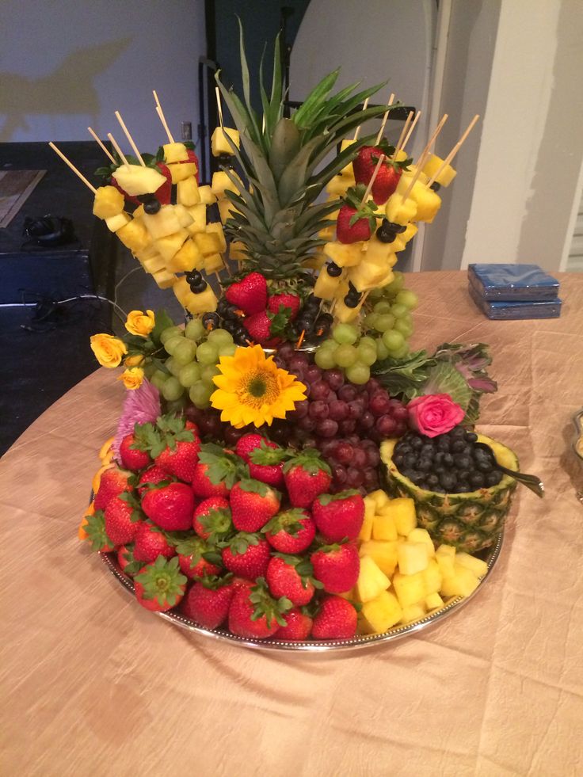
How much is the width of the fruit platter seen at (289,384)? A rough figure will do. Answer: Roughly 41 cm.
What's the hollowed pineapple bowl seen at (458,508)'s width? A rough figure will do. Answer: Roughly 13 cm.
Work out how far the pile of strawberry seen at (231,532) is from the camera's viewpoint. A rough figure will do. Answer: Roughly 88 cm.
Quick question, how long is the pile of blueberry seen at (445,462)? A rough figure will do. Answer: Roughly 12 cm.
